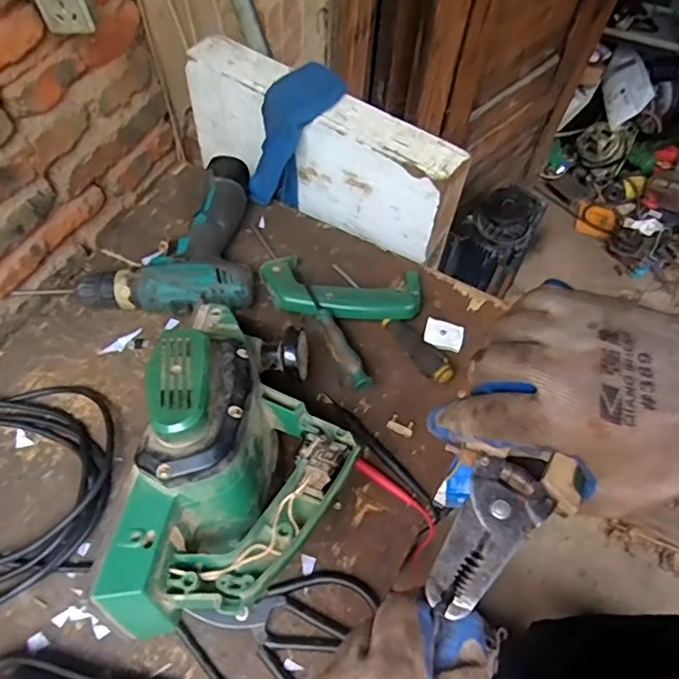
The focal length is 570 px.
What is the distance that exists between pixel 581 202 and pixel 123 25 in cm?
107.6

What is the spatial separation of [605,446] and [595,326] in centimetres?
5.5

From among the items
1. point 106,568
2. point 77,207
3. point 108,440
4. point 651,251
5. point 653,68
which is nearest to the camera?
point 106,568

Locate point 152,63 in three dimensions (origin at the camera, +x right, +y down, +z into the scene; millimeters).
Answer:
(-245, -363, 751)

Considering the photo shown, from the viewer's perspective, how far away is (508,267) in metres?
1.160

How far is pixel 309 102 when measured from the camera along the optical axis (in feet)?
1.942

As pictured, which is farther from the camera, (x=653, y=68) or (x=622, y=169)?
(x=622, y=169)

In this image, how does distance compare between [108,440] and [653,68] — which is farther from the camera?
[653,68]

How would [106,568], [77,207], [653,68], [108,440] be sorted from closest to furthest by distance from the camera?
[106,568]
[108,440]
[77,207]
[653,68]

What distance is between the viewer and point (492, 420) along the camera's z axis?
0.842 feet

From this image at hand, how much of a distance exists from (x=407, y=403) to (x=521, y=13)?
2.087 ft

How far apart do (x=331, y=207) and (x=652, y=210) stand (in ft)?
3.132

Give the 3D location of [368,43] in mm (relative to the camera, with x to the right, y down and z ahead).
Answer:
(40, -414, 800)

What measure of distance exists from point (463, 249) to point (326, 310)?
0.707m

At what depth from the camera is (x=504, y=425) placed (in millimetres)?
253

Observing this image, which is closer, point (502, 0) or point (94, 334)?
point (94, 334)

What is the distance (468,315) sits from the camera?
61.0 centimetres

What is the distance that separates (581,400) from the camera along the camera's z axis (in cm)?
23.8

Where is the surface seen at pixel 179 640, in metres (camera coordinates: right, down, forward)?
(-0.129, 0.244, 0.463)

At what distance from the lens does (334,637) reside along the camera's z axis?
0.465 meters

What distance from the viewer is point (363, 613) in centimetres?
47.7

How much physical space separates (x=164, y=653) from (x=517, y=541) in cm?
34.2

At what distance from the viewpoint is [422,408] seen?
22.13 inches
